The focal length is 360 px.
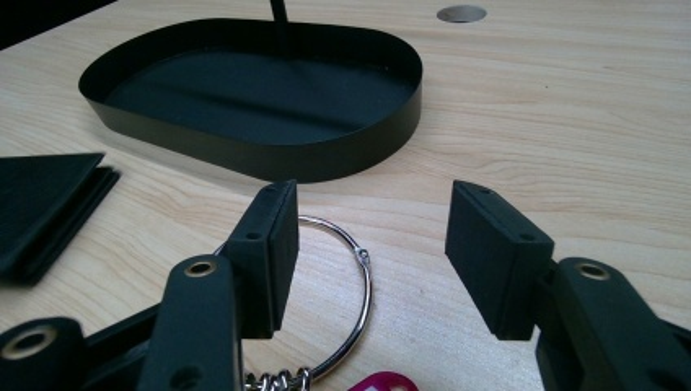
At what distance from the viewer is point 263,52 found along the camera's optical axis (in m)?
0.346

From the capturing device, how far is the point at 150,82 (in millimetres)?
334

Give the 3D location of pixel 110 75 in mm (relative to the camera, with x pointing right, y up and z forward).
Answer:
(-219, 112, 328)

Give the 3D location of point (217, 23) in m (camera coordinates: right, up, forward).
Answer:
(-0.127, 0.171, 0.351)

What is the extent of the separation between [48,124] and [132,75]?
8.8 centimetres

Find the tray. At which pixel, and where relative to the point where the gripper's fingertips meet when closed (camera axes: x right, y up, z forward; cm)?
(326, 160), offset (-1.9, 2.6, 8.8)

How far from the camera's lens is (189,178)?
0.751 ft

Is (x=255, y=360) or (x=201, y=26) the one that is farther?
(x=201, y=26)

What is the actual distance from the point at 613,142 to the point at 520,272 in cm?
18.6

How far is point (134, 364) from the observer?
0.201ft

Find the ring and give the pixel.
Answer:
(347,269)

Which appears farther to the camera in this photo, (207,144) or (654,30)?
(654,30)

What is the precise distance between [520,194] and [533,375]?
92 millimetres

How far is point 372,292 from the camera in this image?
159 mm

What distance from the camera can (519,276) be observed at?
0.074 m

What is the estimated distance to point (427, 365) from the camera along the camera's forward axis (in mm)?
134

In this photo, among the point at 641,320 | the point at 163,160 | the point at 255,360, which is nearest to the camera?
the point at 641,320

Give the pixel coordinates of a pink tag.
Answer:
(383, 382)

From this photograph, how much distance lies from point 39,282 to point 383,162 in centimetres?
19.8

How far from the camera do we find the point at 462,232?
97mm
